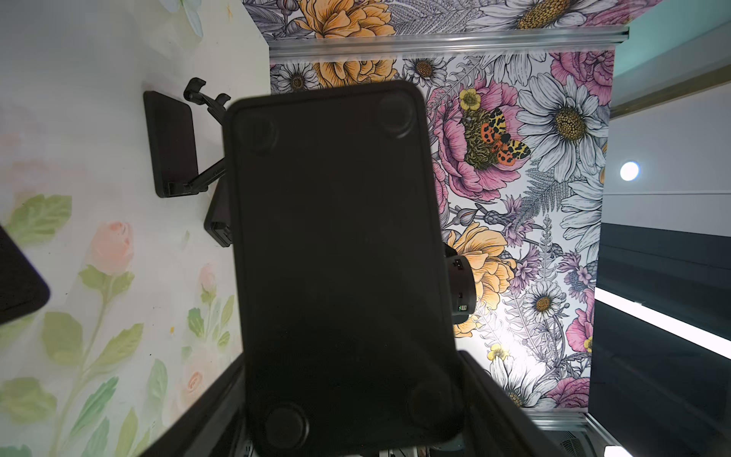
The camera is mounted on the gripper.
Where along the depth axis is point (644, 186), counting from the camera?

It's roughly 164.2 cm from the lens.

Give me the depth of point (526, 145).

73.5 cm, roughly.

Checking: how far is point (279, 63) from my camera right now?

The depth is 71.2 cm.

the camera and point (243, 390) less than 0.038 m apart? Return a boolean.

False

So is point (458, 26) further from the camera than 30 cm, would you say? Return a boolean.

True

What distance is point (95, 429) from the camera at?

I'd estimate 23.3 cm.

